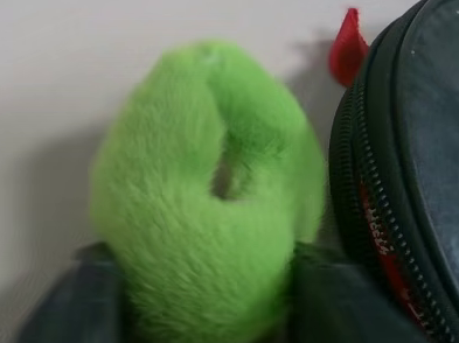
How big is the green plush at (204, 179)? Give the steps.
Real span ≈ 5.7 cm
Edge pixels: (154, 66), (271, 331)
Apparent span = √((271 - 154)² + (331 - 66)²) = 290 px
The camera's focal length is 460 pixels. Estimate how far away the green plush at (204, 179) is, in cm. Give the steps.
Depth = focal length × real span / apparent span = 460 × 5.7 / 290 = 9.0 cm
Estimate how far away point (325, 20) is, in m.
0.17
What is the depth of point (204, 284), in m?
0.08
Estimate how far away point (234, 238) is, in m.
0.08
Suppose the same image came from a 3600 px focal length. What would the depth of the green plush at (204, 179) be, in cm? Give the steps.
Depth = focal length × real span / apparent span = 3600 × 5.7 / 290 = 70.8 cm
